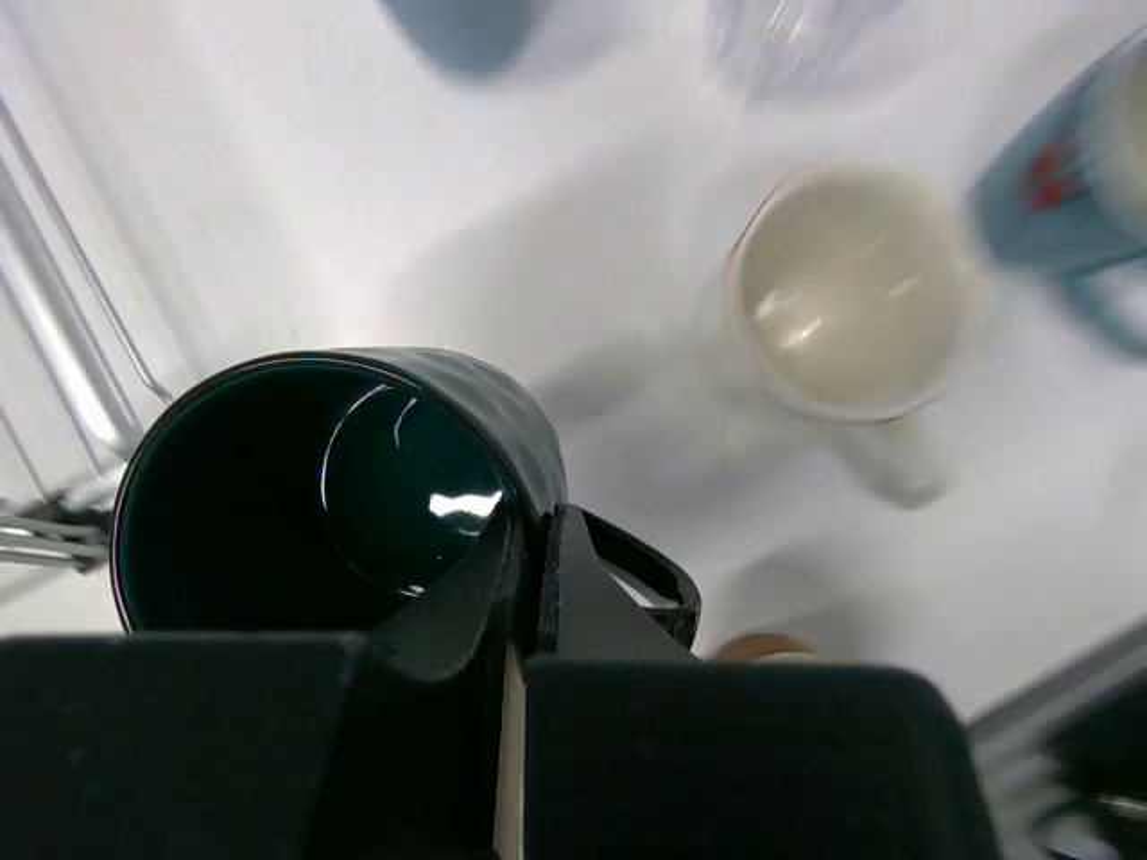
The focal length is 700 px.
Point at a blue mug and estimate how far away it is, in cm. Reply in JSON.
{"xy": [1061, 197], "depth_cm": 26.5}
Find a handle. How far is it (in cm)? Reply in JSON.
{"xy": [889, 455], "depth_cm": 33.1}
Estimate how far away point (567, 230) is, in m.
0.330
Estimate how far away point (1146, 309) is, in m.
0.332
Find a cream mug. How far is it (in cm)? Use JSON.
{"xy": [853, 285], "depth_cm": 25.9}
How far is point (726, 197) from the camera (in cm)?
33.1
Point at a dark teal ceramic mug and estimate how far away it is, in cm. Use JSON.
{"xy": [309, 488], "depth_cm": 18.6}
